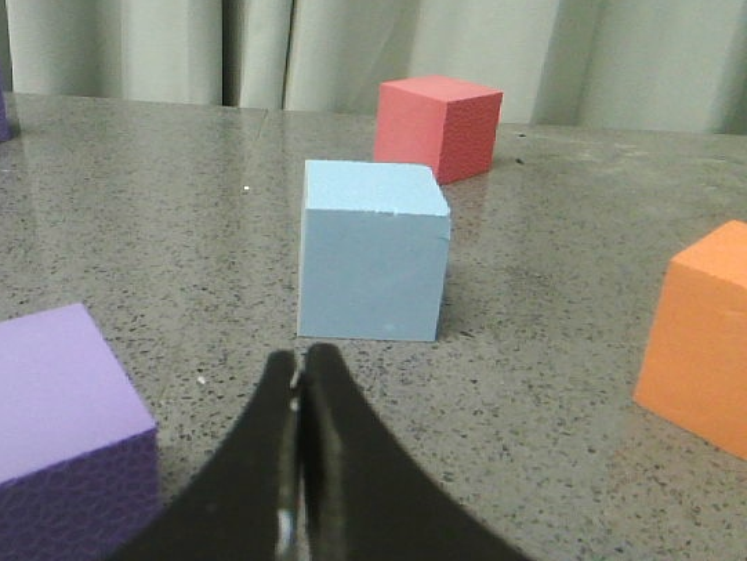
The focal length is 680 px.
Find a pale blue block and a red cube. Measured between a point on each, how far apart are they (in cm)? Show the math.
Pale blue block: pixel (377, 219), depth ~ 27.0 cm
Red cube: pixel (435, 122), depth ~ 45.2 cm
Offset in the image plane ~ 8.6 cm
Depth offset = 45.2 - 27.0 = 18.2 cm
Straight-line distance = sqrt(offset in the image plane**2 + depth offset**2) = sqrt(8.6**2 + 18.2**2) = 20.1 cm
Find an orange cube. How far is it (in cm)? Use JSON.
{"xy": [693, 377], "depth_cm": 24.2}
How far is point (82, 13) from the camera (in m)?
0.637
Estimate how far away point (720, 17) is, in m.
0.591
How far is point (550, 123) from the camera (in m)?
0.644
